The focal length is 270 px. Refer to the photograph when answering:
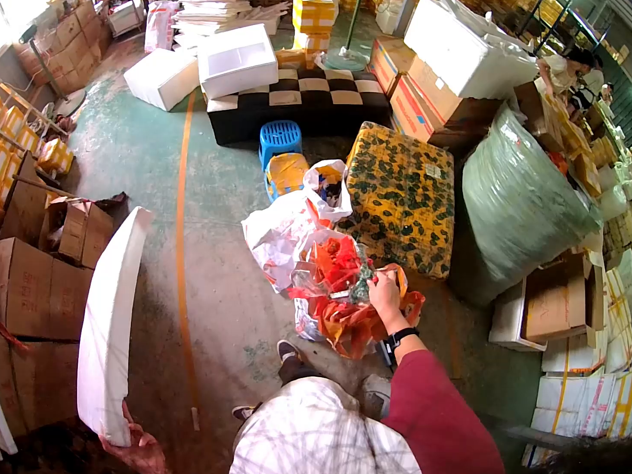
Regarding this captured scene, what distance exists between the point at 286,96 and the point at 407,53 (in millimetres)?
916

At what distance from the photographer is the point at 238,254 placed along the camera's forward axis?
58.21 inches

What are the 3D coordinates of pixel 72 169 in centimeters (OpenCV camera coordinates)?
(-192.1, -54.2, 137.5)

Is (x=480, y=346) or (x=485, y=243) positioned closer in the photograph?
(x=485, y=243)

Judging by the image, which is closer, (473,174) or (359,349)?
(359,349)

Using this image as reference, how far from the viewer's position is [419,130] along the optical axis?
140.7cm

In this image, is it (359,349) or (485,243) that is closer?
(359,349)

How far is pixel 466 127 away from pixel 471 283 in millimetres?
1048

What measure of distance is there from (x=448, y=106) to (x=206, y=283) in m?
1.699

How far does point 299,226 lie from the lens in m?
1.138

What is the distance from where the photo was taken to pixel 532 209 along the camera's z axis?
0.867 meters

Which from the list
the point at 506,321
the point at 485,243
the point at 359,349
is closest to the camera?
the point at 359,349

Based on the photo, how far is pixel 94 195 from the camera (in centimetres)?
138.3

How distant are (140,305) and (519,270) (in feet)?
7.039

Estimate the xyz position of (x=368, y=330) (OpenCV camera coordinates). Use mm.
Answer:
(164, 286, 770)

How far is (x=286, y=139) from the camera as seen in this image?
1532 millimetres

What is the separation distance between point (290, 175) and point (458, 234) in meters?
1.187

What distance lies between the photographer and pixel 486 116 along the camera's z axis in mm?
1257

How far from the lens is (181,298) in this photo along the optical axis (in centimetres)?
134.2

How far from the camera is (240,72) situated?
125.0 cm

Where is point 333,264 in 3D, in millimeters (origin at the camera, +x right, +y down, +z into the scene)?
(55, 82, 804)

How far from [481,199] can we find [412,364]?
1.049m

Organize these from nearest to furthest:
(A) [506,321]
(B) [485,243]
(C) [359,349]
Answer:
(C) [359,349] → (B) [485,243] → (A) [506,321]
